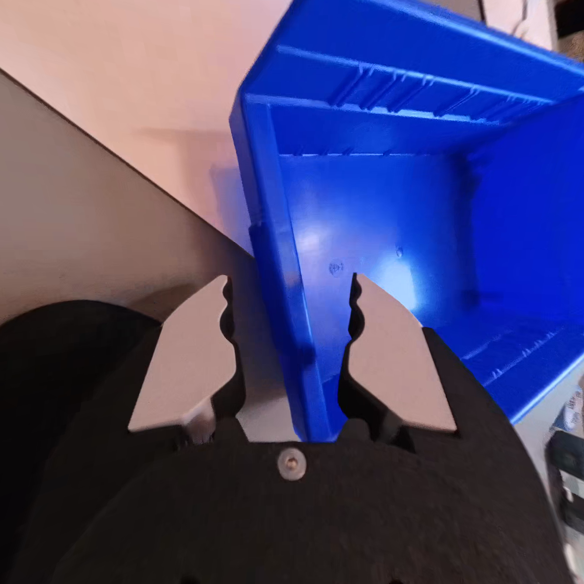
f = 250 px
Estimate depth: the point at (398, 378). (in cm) Approximately 7.1cm
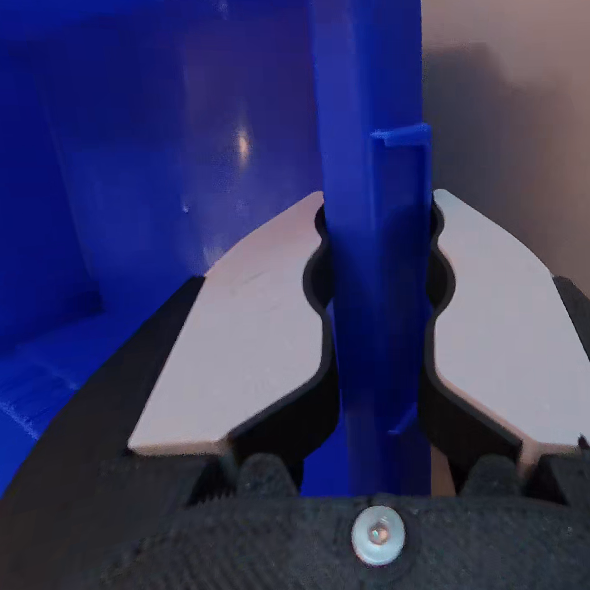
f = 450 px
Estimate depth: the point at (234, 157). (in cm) Approximately 18.8cm
